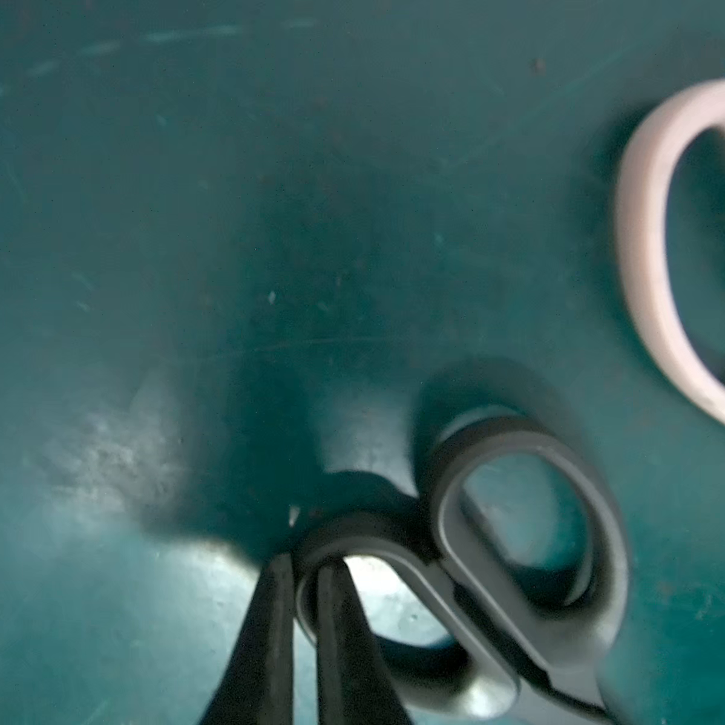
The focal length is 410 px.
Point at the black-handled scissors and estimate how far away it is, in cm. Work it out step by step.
Location: (529, 652)
Opposite edges: (299, 545), (628, 583)
Apparent size = sqrt((628 - 299)^2 + (583 - 545)^2) = 331 px
Real size ≈ 7.5 cm
Distance from the camera = focal length * real size / apparent size = 410 * 7.5 / 331 = 9.3 cm
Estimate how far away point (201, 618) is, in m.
0.097
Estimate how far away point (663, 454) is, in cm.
9.0
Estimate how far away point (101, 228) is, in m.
0.071
